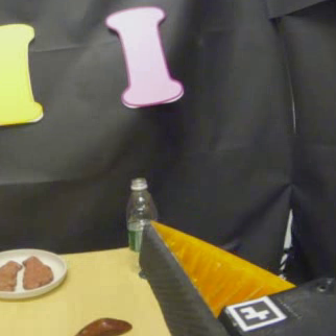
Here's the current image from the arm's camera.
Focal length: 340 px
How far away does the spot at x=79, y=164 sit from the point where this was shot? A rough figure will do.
835 mm
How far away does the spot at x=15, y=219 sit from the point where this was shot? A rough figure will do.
811 mm
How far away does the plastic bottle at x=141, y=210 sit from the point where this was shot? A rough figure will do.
671 mm
